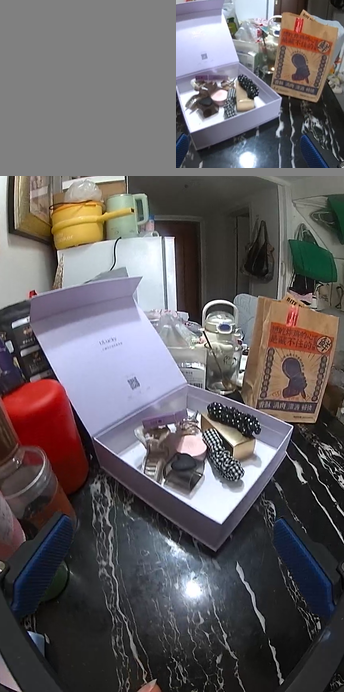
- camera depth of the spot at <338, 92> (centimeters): 179
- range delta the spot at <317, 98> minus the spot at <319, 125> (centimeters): 7
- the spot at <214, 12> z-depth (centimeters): 49
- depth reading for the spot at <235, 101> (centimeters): 38
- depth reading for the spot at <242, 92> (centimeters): 39
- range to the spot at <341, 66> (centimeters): 196
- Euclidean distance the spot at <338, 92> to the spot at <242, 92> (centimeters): 177
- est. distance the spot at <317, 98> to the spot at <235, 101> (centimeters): 24
